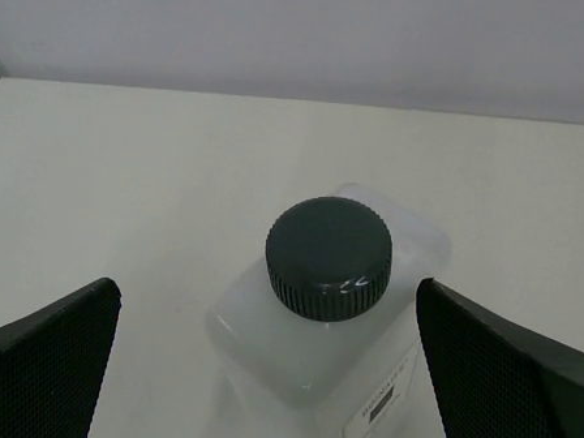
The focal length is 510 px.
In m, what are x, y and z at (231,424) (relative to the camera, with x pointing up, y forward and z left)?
(-0.114, 0.279, 0.034)

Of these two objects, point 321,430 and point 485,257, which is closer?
point 321,430

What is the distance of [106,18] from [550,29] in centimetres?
36.1

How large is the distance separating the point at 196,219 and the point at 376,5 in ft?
0.687

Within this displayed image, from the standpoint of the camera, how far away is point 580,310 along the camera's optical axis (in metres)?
0.303

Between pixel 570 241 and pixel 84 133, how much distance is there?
15.93 inches

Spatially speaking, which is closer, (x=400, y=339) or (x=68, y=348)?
(x=68, y=348)

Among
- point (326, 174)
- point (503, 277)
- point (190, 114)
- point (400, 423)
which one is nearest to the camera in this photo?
point (400, 423)

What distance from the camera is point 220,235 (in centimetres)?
36.9

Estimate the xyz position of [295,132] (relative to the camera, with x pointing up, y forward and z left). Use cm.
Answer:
(7.3, 43.7, -0.2)

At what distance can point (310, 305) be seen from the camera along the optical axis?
133 millimetres

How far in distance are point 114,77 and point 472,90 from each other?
33.4cm

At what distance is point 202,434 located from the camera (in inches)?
10.87

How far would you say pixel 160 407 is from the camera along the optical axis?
0.289m

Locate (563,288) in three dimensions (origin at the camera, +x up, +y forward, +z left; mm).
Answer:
(-43, 314, -165)

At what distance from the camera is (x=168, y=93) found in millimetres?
494

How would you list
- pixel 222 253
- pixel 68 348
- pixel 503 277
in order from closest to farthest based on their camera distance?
pixel 68 348, pixel 503 277, pixel 222 253

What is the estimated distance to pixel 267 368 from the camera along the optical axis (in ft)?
0.461

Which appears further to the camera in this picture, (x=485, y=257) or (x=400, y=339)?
(x=485, y=257)

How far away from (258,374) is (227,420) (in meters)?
0.154

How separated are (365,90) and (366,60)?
0.098ft

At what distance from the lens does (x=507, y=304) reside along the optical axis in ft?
1.016

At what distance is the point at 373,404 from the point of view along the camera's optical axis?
17.8cm
